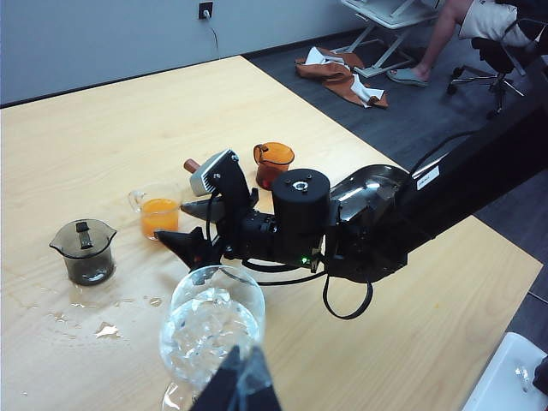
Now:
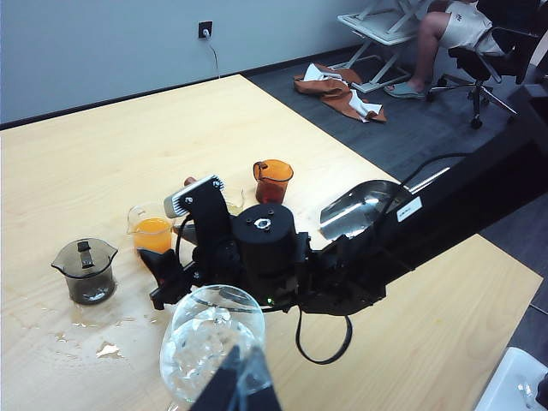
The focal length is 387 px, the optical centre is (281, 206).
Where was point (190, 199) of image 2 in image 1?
moved
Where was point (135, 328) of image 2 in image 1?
[135, 309]
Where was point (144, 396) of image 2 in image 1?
[143, 375]
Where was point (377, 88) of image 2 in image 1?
[379, 73]
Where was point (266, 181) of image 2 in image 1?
[267, 164]
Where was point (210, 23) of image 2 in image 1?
[210, 4]
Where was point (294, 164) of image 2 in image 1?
[295, 148]
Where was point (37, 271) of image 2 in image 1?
[35, 252]
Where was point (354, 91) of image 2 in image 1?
[356, 75]
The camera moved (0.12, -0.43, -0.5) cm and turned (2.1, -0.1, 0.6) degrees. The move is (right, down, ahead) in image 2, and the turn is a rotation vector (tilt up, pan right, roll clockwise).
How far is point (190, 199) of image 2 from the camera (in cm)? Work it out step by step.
Same point in image 1: it moved, so can't triangulate
Estimated depth ≈ 41.5 cm
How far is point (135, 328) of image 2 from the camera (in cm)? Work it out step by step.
Same point in image 1: (135, 309)
Lens distortion: small
Corrected for the turn = (135, 309) rotated by (-2.1, 0.1, -0.6) degrees = (135, 326)
Parallax in y = 326 − 328 = -2 px, too small to triangulate
Estimated depth ≈ 46.5 cm
